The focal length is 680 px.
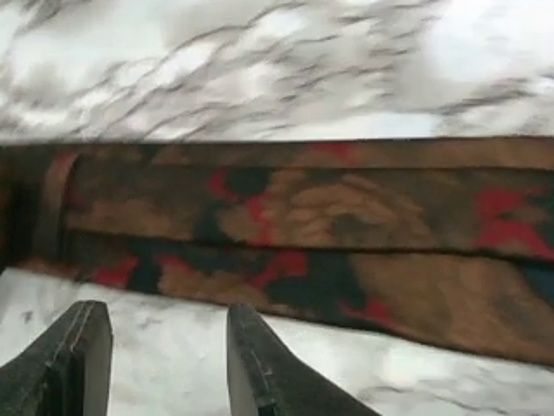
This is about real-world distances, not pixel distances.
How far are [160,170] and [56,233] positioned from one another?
5.5cm

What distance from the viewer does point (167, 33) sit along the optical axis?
313mm

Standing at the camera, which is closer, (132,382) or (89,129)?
(132,382)

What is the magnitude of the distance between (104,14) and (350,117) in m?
0.138

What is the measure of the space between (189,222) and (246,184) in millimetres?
28

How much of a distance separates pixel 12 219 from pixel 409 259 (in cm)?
17.6

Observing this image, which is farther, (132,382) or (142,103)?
(142,103)

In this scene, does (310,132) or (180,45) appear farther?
(180,45)

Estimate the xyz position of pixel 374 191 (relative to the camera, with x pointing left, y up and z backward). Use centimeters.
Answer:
(-3.5, 0.6, -25.3)

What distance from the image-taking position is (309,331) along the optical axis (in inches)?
10.26

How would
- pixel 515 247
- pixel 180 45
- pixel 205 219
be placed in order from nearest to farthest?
pixel 515 247, pixel 205 219, pixel 180 45

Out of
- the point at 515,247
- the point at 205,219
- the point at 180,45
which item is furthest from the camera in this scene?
the point at 180,45

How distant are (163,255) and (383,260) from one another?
0.288 feet

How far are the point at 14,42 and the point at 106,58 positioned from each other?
6.2 cm

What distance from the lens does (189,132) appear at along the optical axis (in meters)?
0.297

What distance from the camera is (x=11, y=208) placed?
11.58 inches

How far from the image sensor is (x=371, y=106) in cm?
27.3

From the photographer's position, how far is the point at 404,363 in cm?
24.7

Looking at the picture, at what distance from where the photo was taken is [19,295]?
0.309 metres

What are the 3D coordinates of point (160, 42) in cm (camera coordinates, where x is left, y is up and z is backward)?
(5.5, 7.7, -31.4)

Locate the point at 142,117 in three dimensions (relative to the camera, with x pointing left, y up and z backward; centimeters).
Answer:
(6.2, 4.2, -30.7)

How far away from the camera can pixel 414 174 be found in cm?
25.1

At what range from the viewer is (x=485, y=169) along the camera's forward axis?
24.3 cm
